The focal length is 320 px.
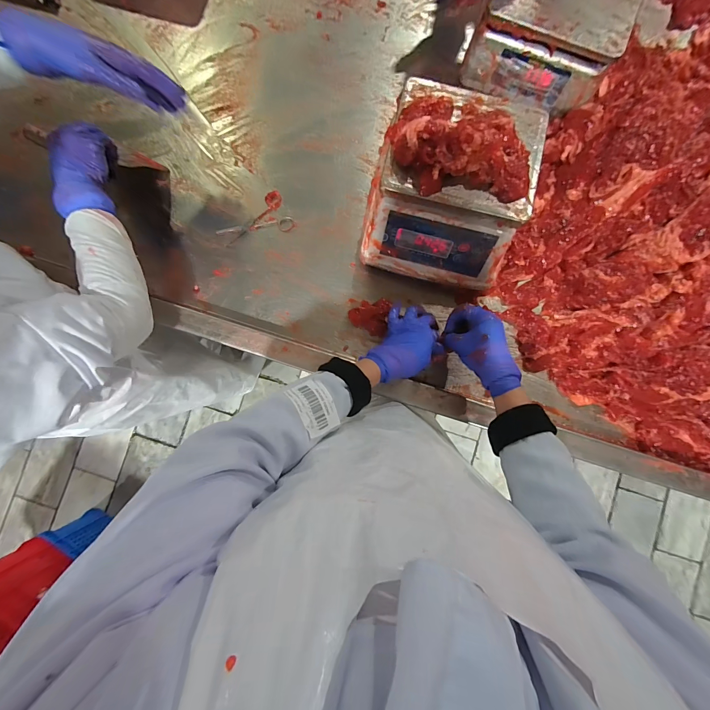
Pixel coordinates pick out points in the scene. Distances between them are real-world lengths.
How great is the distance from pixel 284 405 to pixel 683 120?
0.790 metres

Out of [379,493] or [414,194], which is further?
[414,194]

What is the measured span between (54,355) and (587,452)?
736 millimetres

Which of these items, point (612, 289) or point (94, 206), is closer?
point (94, 206)

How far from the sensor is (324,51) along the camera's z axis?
61.0 centimetres

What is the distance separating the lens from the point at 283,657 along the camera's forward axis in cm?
13.1

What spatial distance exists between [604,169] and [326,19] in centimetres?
58.0

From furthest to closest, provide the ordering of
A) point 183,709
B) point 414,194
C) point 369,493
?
point 414,194 → point 369,493 → point 183,709

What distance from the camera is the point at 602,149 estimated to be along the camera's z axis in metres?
0.538

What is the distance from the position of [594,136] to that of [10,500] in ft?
7.601

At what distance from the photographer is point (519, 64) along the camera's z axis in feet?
1.776

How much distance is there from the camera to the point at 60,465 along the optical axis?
1389mm

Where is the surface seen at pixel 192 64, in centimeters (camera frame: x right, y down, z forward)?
(-31.1, -55.8, 61.5)

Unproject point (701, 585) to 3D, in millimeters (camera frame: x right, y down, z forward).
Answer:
(1390, 924, 1287)

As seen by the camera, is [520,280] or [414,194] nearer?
[414,194]

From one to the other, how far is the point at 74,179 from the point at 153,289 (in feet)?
0.630

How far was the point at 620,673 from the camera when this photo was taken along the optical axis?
0.155 meters

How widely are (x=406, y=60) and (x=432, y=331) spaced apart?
0.532 metres

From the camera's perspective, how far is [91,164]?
1.519ft

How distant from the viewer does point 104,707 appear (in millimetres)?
120

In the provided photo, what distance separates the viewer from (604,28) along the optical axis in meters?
0.499

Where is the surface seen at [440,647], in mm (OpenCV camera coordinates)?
(31, 106, 116)

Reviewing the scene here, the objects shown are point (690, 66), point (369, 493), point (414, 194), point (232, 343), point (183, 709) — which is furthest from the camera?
point (690, 66)
